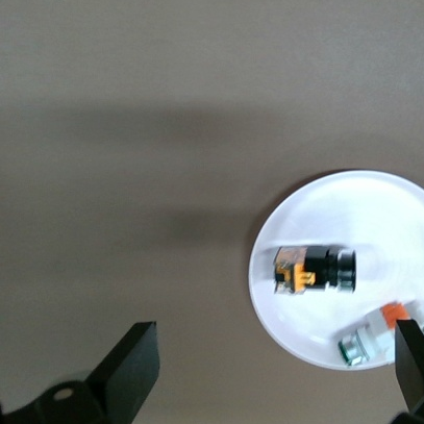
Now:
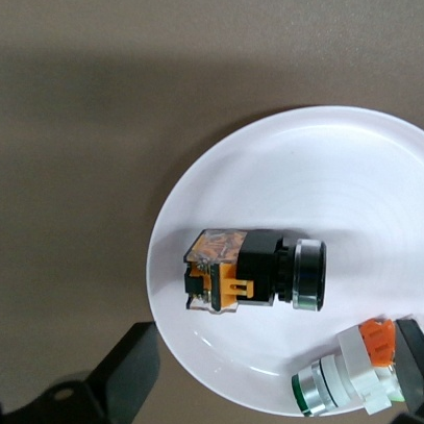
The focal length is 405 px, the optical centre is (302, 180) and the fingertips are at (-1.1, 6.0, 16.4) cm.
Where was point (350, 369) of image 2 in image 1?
[375, 333]
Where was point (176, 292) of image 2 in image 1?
[266, 284]
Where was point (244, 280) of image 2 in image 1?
[309, 273]
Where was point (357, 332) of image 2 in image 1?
[379, 312]
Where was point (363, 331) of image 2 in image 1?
[383, 311]
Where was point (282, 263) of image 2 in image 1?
[330, 264]
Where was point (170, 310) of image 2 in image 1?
[264, 294]
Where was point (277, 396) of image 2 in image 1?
[329, 355]
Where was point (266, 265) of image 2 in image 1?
[321, 265]
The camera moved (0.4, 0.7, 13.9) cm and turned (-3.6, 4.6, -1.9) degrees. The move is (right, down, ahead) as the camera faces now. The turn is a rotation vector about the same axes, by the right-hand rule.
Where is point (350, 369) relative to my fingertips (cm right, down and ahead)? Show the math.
Match in image 1: (375, 333)
Lens distortion: small
Corrected for the turn = (375, 333) rotated by (3.6, -4.6, 1.9) degrees = (336, 305)
Disparity in y = 305 − 369 = -64 px
Pixels from centre = 305 − 180 = 125 px
Depth = (focal length × move down − pixels from centre × move ahead) ÷ disparity = (405 × 0.7 − 125 × 13.9) ÷ (-64) = (283.5 − 1737.5) ÷ (-64) = -1454 ÷ (-64) = 22.7 cm
Right of the camera = (x − centre x) × depth ÷ focal length = (350 − 302) × 22.7 ÷ 405 = 2.7 cm
Down from the camera = (y − centre y) × depth ÷ focal length = (369 − 180) × 22.7 ÷ 405 = 10.6 cm
Offset = (right, down, depth) − fingertips = (2.7, 10.6, 22.7) − (-1.1, 6.0, 16.4) = (3.8, 4.6, 6.3) cm
Would the fingertips close on that exact spot? no
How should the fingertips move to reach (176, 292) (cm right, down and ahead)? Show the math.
Match in image 1: (266, 284)
Lens distortion: small
Corrected for the turn = (266, 284) rotated by (3.6, -4.6, 1.9) degrees = (231, 256)
Disparity in x = 231 − 176 = 55 px
Pixels from centre = 231 − 302 = -71 px
Depth = (focal length × move right − pixels from centre × move ahead) ÷ disparity = (405 × 0.4 − (-71) × 13.9) ÷ 55 = (162 − (-986.9)) ÷ 55 = 1148.9 ÷ 55 = 20.9 cm
Right of the camera = (x − centre x) × depth ÷ focal length = (176 − 302) × 20.9 ÷ 405 = -6.5 cm
Down from the camera = (y − centre y) × depth ÷ focal length = (292 − 180) × 20.9 ÷ 405 = 5.8 cm
Offset = (right, down, depth) − fingertips = (-6.5, 5.8, 20.9) − (-1.1, 6.0, 16.4) = (-5.4, -0.2, 4.5) cm
Would the fingertips close on that exact spot? no
